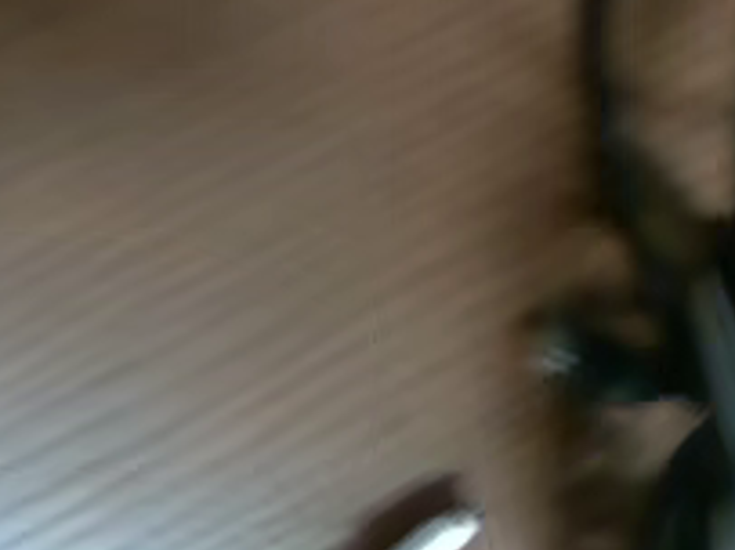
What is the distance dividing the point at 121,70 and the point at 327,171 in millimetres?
37

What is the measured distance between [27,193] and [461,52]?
7.7cm

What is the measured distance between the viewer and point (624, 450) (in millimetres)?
230

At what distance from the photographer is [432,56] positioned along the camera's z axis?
203mm

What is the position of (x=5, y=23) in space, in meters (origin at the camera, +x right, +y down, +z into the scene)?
(-0.051, -0.035, 0.172)

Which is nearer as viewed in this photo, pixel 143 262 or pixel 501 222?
pixel 143 262

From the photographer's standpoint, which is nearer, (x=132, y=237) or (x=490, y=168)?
(x=132, y=237)

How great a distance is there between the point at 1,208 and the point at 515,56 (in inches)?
3.60

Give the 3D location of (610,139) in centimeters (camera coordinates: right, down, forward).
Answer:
(4.5, -2.4, 22.0)

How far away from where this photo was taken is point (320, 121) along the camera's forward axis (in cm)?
19.5

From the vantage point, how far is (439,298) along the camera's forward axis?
0.208 m

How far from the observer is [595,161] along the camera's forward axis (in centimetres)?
22.0

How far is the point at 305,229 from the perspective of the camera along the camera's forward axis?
19.6 cm

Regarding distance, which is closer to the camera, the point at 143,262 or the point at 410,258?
the point at 143,262

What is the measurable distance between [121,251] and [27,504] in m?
0.042

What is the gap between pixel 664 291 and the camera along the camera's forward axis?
0.738 ft

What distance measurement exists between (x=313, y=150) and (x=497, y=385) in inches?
2.20

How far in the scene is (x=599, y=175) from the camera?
22.0 cm

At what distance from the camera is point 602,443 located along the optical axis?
0.228m

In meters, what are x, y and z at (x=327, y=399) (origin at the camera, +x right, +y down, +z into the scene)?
(-0.007, 0.022, 0.200)

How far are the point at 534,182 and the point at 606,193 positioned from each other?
0.016 metres
